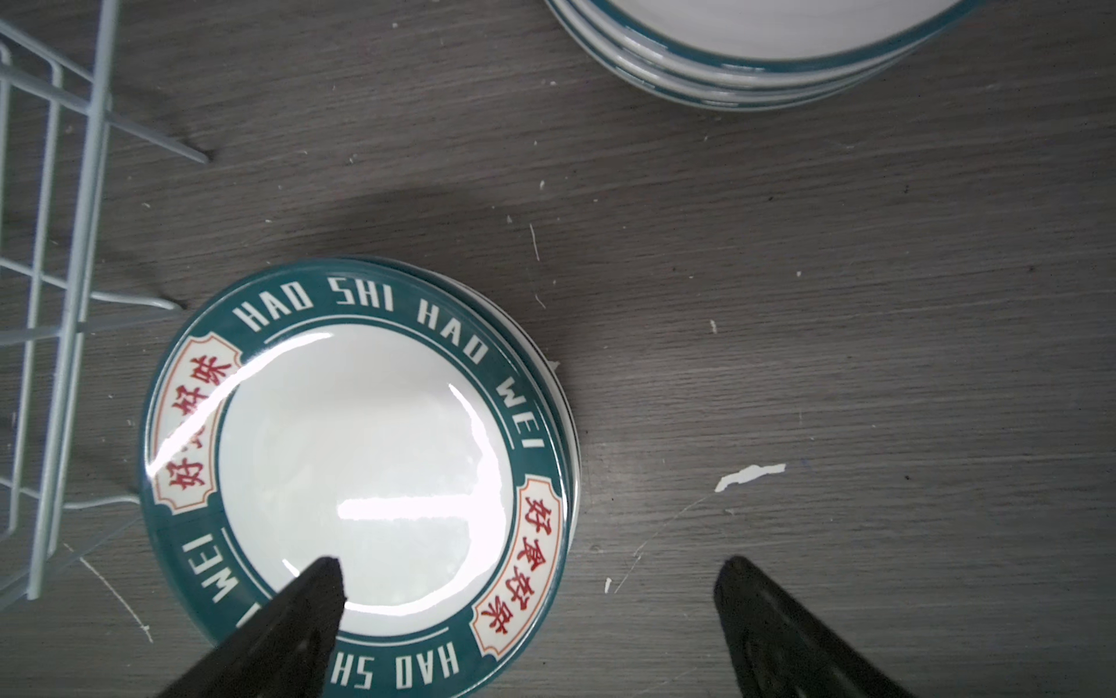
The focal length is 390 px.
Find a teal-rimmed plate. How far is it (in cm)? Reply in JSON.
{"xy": [358, 427], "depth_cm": 16.3}
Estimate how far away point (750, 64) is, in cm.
12.8
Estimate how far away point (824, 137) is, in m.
0.167
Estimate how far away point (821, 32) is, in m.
0.125
